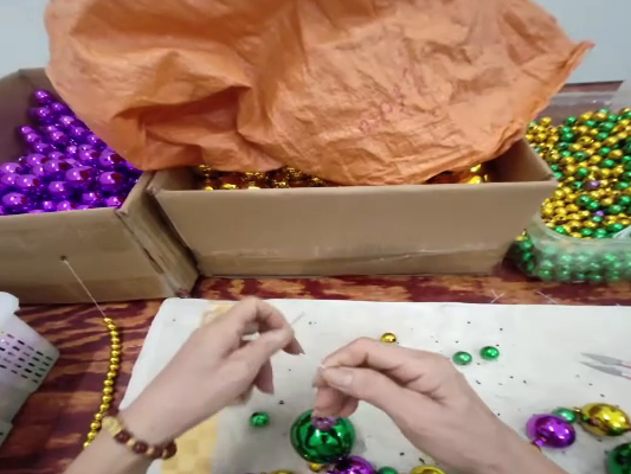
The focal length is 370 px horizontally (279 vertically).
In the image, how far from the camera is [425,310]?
46.6 cm

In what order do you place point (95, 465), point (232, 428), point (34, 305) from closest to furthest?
point (95, 465) < point (232, 428) < point (34, 305)

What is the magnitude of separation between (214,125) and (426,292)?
0.368 meters

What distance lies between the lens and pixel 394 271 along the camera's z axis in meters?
0.507

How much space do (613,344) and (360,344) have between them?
15.02 inches

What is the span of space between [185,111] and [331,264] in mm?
281

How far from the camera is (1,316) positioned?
0.345 meters

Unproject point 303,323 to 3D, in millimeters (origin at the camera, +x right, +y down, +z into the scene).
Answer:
(-15, 145, 455)

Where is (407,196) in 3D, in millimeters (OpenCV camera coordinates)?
(89, -50, 372)

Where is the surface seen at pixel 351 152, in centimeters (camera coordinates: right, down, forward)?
(3.4, -10.5, 37.6)

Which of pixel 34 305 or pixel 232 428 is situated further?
pixel 34 305

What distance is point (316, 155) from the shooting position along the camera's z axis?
387 mm

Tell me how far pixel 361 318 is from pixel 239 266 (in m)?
0.187

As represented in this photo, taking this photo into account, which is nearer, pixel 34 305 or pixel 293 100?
pixel 293 100

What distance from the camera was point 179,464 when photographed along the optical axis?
32.6 cm

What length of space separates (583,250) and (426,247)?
18.7 centimetres

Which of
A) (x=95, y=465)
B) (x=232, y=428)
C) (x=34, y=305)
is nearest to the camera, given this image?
(x=95, y=465)

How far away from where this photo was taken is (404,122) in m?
0.348

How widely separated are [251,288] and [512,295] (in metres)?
0.350

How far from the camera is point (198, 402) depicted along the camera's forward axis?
206mm

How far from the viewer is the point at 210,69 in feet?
1.029

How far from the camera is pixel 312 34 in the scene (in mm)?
331
